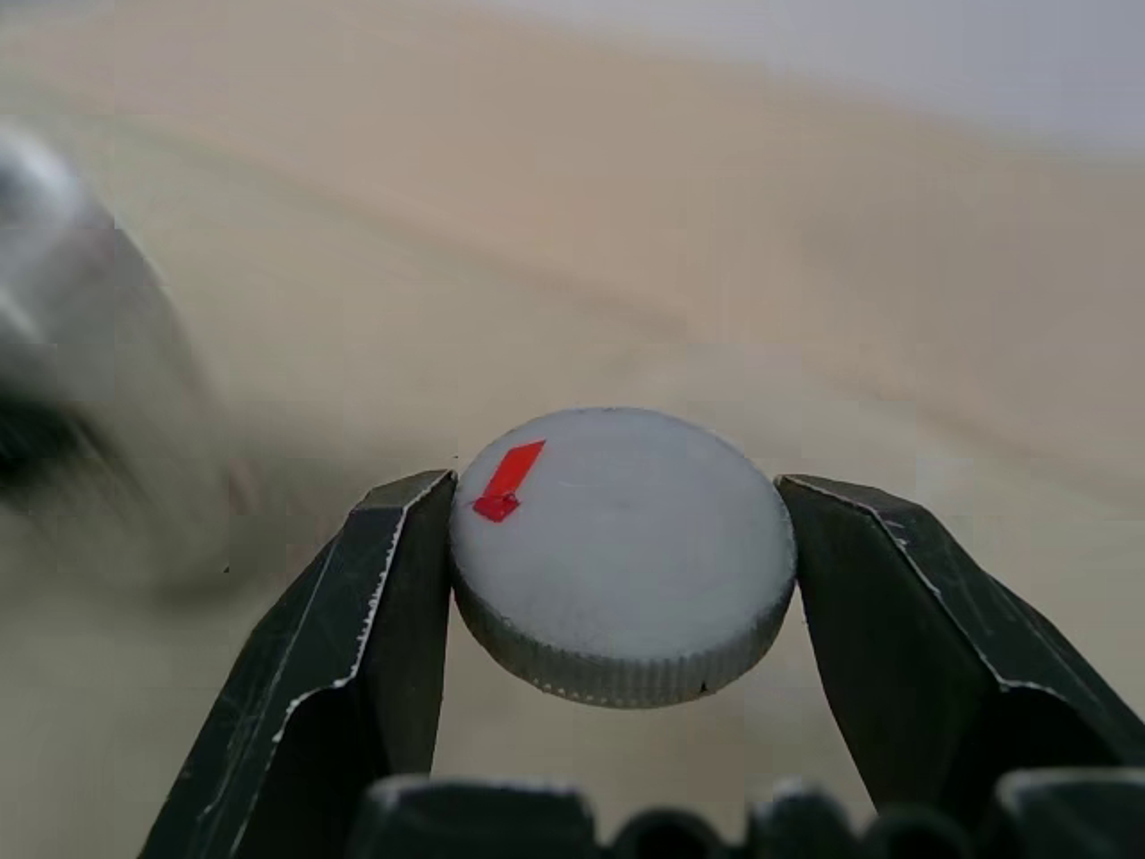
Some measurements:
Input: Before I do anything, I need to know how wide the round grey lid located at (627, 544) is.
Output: My estimate is 4.3 cm.
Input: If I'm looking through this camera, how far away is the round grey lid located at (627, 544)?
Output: Looks like 8.8 cm.
